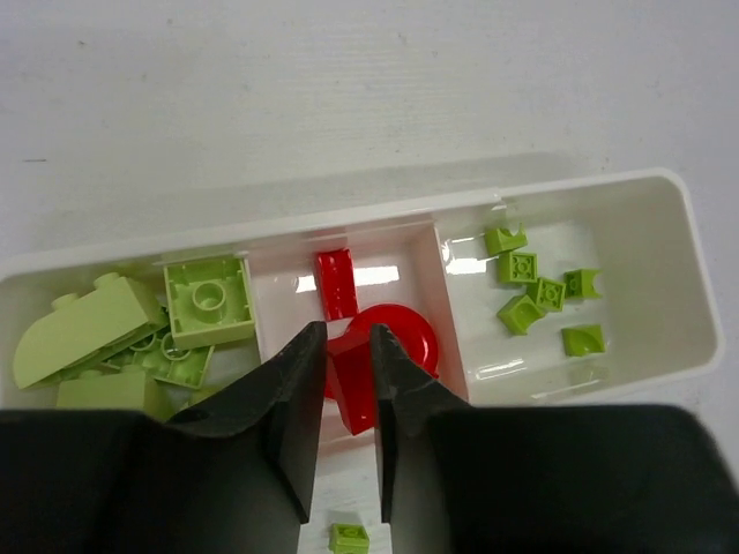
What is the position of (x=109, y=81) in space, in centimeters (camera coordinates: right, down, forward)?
(-13.4, -10.3, 22.7)

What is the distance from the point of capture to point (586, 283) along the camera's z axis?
0.247 meters

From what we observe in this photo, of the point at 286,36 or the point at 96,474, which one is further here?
the point at 286,36

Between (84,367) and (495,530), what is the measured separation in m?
0.186

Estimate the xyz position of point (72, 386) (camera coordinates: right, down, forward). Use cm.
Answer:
(-11.4, 3.9, 17.0)

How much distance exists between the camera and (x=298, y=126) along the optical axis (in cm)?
24.4

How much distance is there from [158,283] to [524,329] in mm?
182

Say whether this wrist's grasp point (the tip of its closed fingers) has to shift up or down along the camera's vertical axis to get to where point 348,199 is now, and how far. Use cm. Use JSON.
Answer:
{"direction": "up", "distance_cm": 6.2}

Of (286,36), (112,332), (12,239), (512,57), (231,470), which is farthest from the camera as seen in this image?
(512,57)

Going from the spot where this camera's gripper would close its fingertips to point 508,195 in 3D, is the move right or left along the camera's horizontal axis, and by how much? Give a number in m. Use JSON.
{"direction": "right", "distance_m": 0.065}

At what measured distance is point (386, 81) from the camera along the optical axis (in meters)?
0.257

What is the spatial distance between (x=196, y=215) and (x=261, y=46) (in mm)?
100

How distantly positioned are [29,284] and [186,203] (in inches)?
3.33

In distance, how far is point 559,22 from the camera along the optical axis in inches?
11.19

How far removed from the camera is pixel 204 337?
180mm

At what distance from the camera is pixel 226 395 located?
87mm

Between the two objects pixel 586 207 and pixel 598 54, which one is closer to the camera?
pixel 586 207

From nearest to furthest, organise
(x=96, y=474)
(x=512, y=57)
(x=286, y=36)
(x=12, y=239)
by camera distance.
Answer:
(x=96, y=474)
(x=12, y=239)
(x=286, y=36)
(x=512, y=57)

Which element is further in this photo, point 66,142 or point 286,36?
point 286,36

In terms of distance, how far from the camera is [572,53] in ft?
0.930

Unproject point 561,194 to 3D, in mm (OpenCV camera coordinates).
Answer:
(89, -42, 210)

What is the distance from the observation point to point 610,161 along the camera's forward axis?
280mm

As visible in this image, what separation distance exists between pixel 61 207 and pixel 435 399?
0.218m

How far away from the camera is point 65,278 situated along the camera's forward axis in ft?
0.536

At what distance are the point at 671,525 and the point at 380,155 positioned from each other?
0.240 m

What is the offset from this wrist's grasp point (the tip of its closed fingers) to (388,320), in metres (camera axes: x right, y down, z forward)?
(0.014, 0.002, 0.075)

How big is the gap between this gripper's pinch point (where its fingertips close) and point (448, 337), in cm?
7.6
